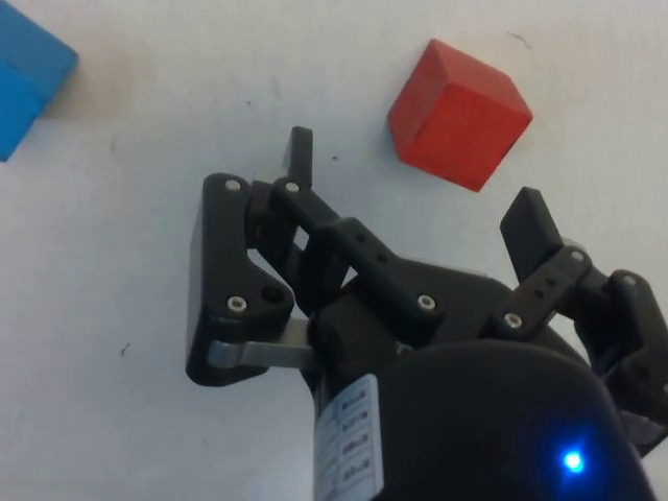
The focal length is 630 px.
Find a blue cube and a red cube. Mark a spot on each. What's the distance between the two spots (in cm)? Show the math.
Blue cube: pixel (27, 85), depth ≈ 28.5 cm
Red cube: pixel (457, 114), depth ≈ 30.3 cm
Difference in the image plane ≈ 19.5 cm
Depth difference = 30.3 − 28.5 = 1.8 cm
Straight-line distance = √(difference in the image plane² + depth difference²) = √(19.5² + 1.8²) = 19.6 cm
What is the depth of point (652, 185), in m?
0.399
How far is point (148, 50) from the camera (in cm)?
32.9
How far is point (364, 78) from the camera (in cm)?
34.4
